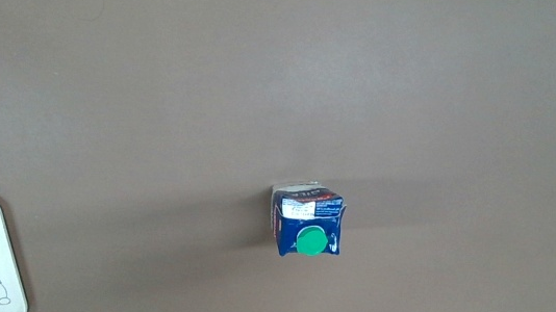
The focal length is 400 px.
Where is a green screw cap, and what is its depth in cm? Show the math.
Position in the image: (312, 238)
Opposite edges: (297, 240), (327, 240)
Apparent span = 327 - 297 = 30 px
True span ≈ 3.3 cm
Depth = focal length * true span / apparent span = 400 * 3.3 / 30 = 44.0 cm
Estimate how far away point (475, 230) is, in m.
0.66
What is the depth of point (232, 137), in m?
0.62
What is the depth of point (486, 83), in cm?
62.2
